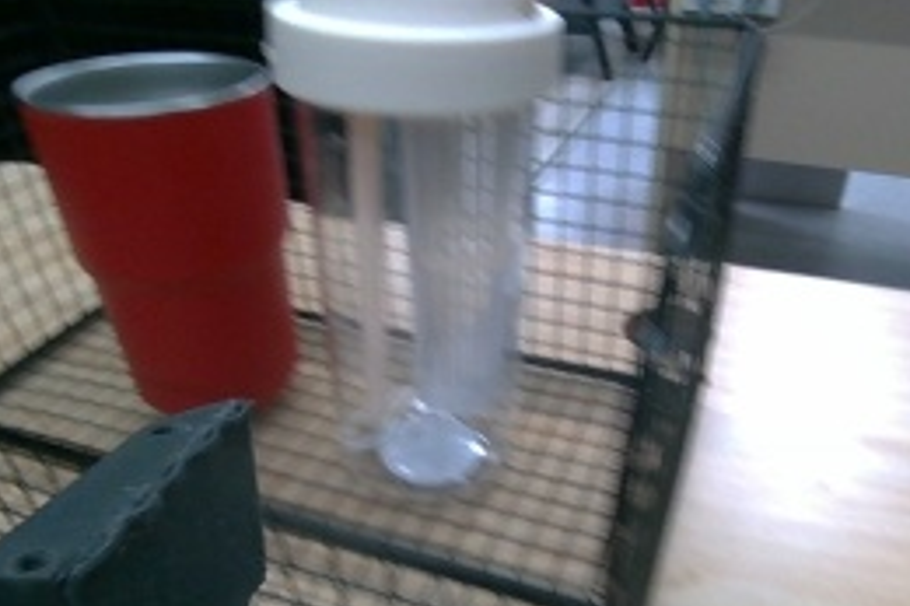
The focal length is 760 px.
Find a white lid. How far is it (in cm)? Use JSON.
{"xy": [425, 40], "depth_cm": 19.1}
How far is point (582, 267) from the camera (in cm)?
46.3
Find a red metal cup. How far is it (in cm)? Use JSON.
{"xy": [152, 124], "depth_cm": 24.5}
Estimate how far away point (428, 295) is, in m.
0.23
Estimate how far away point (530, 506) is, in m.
0.30
